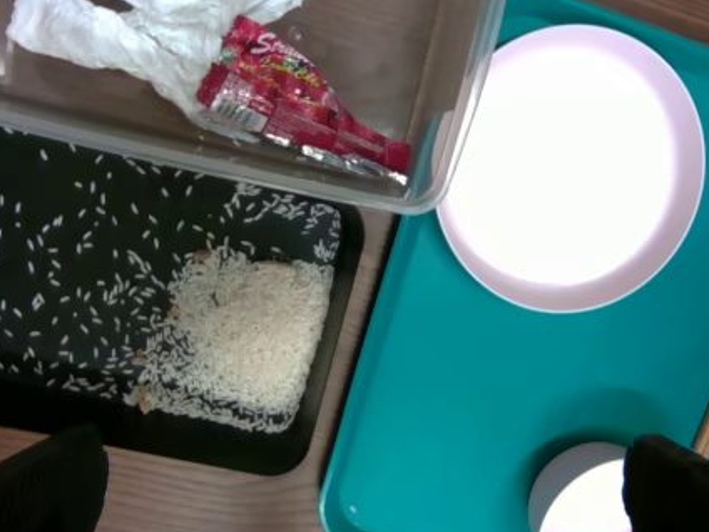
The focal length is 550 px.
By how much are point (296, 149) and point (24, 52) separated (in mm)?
173

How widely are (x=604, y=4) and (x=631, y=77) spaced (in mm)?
53

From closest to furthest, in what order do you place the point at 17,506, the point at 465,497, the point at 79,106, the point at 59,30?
the point at 17,506 → the point at 59,30 → the point at 79,106 → the point at 465,497

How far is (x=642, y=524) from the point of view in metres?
0.089

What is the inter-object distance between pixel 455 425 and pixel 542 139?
0.693ft

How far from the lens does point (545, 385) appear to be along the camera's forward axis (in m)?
0.396

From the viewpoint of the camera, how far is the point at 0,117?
0.256m

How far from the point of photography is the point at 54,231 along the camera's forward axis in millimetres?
349

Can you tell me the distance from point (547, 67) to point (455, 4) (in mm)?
79

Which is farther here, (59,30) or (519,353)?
(519,353)

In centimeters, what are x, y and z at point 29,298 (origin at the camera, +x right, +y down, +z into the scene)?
(-21.0, 2.1, 35.5)

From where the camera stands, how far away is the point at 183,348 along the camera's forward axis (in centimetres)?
36.9

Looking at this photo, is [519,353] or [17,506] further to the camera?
[519,353]

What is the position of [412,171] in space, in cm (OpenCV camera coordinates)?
(3.5, -5.7, 32.5)

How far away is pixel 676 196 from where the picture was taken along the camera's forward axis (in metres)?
0.368

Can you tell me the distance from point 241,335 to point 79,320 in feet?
0.346

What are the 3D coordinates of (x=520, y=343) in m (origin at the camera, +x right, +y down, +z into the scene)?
(0.120, 0.056, 0.389)

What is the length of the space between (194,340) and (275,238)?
3.45 inches

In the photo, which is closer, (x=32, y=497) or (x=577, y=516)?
(x=32, y=497)

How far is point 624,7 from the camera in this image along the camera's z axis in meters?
0.357

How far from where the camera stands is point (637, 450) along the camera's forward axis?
91 millimetres

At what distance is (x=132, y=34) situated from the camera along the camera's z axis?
0.999 feet

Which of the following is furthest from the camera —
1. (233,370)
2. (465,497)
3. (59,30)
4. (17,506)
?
(465,497)
